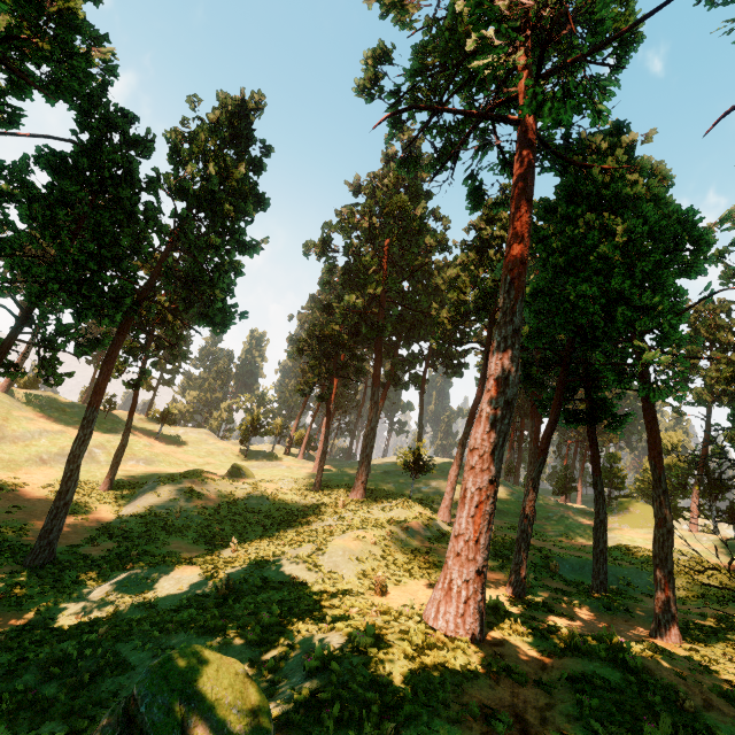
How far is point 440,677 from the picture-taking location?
8.09 meters

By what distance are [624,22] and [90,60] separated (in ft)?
83.7

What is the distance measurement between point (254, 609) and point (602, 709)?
9.99 meters

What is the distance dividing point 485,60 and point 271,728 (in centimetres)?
1758

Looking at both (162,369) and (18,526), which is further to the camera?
(162,369)

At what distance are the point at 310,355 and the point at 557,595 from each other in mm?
29680

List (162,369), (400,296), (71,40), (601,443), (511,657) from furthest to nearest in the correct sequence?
(601,443) > (162,369) > (400,296) > (71,40) > (511,657)

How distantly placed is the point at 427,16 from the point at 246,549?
28.5 meters

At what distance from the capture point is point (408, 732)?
6625 millimetres

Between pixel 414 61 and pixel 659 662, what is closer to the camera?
pixel 659 662

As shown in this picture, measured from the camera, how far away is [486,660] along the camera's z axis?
29.1 feet

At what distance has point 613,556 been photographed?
27.6 metres

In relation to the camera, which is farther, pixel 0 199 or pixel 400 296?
pixel 400 296

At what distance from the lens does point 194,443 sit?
55.8 meters

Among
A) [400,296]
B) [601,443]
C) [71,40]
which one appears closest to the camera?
[71,40]

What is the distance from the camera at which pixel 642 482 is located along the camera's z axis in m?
56.2

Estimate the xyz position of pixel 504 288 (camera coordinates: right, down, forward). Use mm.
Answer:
(4755, -2726, 12734)

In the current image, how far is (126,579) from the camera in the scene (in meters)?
15.6

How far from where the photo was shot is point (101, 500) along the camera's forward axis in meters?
27.9

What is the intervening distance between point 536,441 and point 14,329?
40.3 meters

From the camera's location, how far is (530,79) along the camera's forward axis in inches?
438

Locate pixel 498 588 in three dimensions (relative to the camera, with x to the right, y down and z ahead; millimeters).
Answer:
(5937, 9982, 16594)

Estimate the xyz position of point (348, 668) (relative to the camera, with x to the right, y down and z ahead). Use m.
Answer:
(-0.41, 6.53, 7.96)
